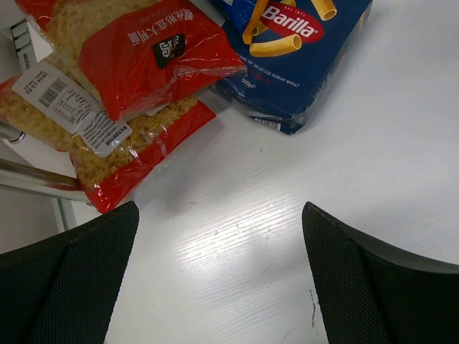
The distance separating the dark-blue box at [308, 65] from the fingertips is 239 mm.
The depth of the red pasta bag at [143, 50] is 268 mm.
For alignment with the red pasta bag at [143, 50], the direction of travel is left.
